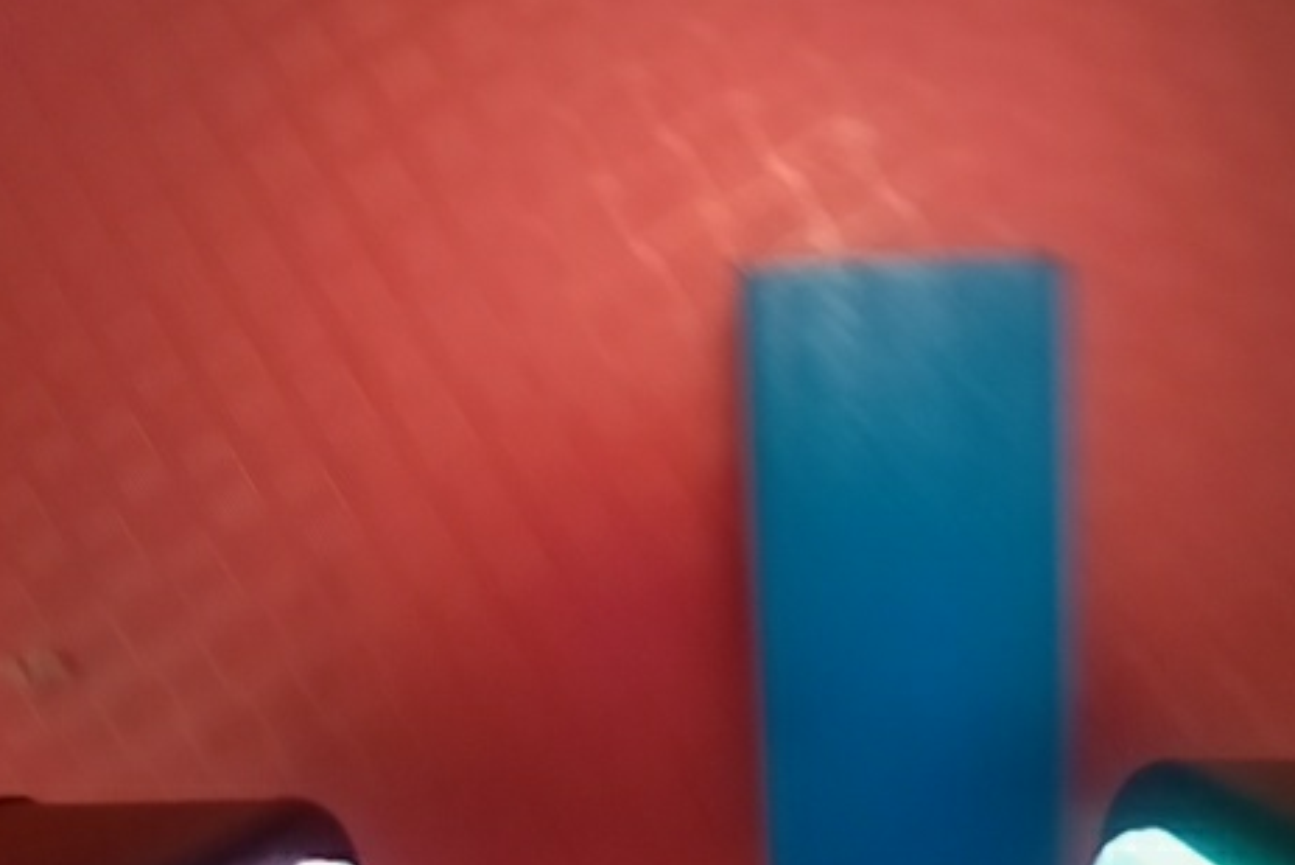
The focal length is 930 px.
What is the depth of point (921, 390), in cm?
8.9
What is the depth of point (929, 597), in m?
0.092
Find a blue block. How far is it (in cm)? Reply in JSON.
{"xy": [904, 376], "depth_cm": 8.9}
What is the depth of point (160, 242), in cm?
10.3
